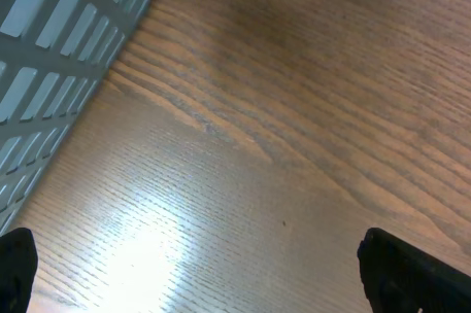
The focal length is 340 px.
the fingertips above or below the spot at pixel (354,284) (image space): above
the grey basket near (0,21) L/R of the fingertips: left
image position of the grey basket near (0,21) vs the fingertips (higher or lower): higher
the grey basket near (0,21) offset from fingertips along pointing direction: 38mm
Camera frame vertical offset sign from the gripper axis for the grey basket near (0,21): up
